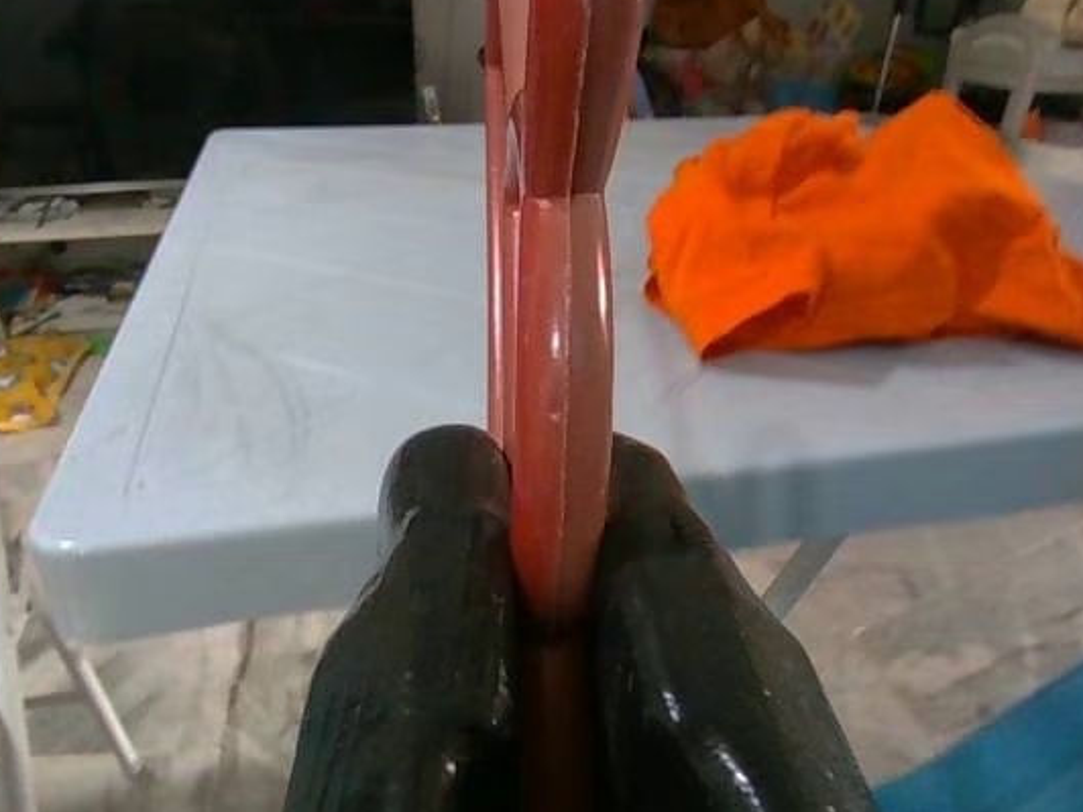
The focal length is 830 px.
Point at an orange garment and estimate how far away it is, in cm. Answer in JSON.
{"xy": [807, 237], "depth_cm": 38.6}
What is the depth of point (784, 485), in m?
0.326
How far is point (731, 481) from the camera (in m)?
0.319
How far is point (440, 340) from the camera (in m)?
0.412
